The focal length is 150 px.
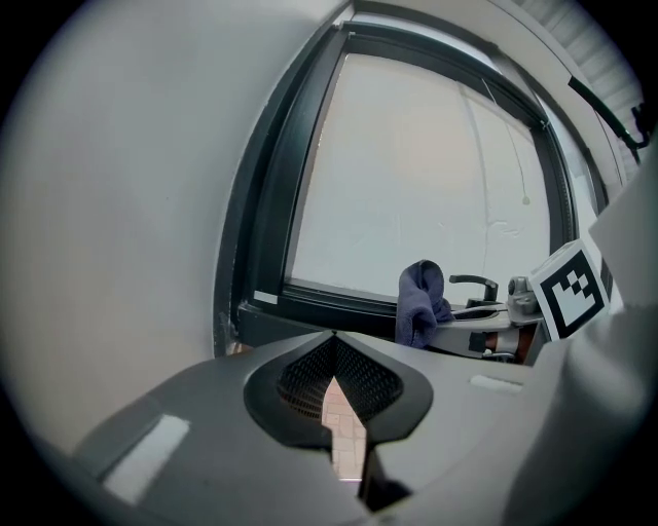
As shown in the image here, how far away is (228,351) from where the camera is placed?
197mm

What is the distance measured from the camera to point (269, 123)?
0.614 ft

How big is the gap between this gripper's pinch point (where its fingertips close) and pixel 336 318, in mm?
97

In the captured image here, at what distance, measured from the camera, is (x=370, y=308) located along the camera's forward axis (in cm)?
20.9

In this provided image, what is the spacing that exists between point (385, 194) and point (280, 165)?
0.193 metres

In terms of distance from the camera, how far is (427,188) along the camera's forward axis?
27.1 centimetres

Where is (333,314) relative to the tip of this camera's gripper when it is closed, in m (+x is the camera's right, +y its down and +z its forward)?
(-0.005, 0.021, 0.094)

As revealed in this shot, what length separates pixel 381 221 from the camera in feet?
0.908

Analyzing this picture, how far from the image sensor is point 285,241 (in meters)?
0.195

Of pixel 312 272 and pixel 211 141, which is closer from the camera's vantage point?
pixel 211 141

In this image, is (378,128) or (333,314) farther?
(378,128)

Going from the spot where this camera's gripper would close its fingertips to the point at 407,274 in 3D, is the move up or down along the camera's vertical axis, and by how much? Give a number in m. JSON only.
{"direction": "up", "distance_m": 0.036}

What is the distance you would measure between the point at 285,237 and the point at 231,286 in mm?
102

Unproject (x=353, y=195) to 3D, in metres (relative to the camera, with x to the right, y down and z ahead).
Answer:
(0.041, -0.122, 0.279)

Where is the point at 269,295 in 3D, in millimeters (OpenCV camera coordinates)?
(-82, 47, 197)

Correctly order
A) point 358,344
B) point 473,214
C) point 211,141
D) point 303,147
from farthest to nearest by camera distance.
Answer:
point 473,214 → point 303,147 → point 211,141 → point 358,344

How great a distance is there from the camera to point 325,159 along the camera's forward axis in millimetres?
281

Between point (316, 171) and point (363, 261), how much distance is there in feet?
0.654

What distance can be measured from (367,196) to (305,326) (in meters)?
0.246

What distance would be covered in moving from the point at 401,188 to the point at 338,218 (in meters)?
0.139

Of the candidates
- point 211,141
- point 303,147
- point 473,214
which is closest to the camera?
point 211,141

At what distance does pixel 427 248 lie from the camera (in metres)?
0.272

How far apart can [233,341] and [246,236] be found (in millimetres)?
163

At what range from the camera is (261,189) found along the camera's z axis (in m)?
0.204

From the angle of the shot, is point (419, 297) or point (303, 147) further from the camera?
point (303, 147)

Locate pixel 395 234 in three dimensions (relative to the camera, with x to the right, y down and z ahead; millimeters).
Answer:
(118, -47, 276)

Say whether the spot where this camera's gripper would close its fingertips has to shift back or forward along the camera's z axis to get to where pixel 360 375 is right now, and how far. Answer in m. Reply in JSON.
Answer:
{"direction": "back", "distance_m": 0.034}
